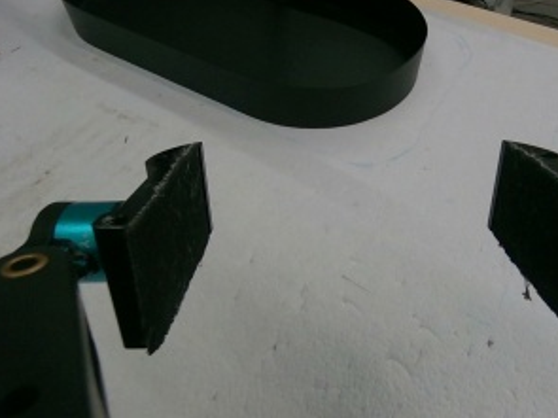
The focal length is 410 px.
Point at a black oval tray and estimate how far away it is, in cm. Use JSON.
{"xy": [292, 40], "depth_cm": 31.2}
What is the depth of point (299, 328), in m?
0.166
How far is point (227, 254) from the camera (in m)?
0.188
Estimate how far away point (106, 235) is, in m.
0.074
